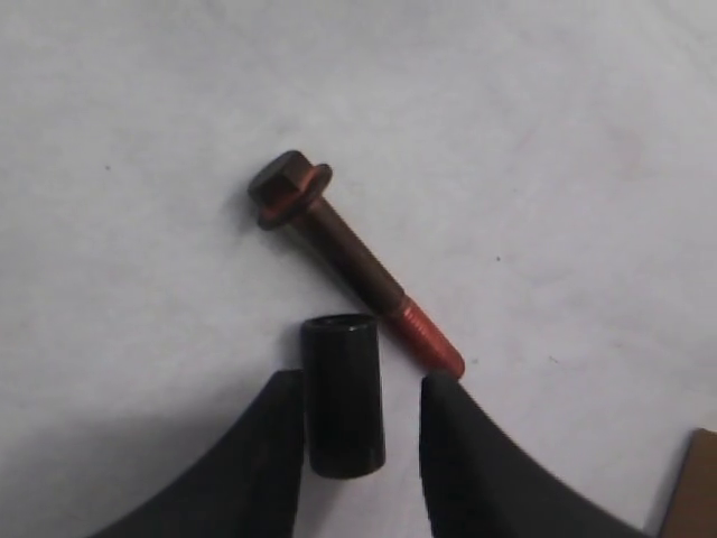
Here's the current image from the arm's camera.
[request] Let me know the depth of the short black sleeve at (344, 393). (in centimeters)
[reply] That's 12.5 cm.
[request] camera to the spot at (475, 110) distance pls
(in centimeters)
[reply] The camera is 15.7 cm from the spot at (475, 110).
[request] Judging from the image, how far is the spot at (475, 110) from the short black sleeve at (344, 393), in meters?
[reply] Roughly 0.087 m in a straight line.
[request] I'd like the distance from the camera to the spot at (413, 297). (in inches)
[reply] Around 5.9 in.
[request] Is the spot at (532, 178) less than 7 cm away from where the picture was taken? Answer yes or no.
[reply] no
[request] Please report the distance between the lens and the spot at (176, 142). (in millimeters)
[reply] Maybe 122 mm.
